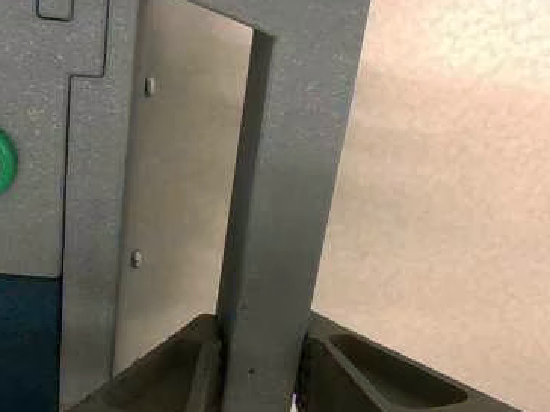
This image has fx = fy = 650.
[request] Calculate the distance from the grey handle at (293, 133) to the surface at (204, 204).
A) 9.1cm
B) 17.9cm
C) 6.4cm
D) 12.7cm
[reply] A)
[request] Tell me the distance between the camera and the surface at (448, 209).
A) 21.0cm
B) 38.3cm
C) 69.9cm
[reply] A)
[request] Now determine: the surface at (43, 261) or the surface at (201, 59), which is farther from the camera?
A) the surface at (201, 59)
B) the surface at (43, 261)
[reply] A)
